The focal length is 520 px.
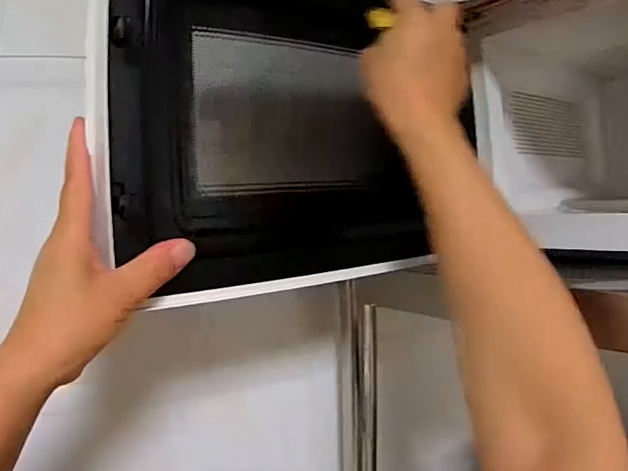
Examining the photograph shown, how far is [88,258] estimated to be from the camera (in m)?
0.267

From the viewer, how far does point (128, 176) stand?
11.60 inches

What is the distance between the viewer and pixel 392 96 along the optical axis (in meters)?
0.340

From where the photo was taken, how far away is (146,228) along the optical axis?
0.300m

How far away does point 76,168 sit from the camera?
288mm

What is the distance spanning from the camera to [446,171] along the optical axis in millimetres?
309

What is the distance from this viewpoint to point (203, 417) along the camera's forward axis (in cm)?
50.7

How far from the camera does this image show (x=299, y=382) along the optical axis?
1.872ft

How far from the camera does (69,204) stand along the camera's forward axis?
10.95 inches
